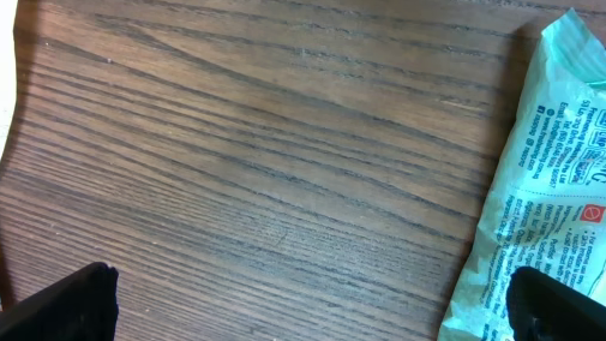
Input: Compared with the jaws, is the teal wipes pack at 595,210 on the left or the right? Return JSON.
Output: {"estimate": "right"}
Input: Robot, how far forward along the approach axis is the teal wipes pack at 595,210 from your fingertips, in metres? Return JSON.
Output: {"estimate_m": 0.013}
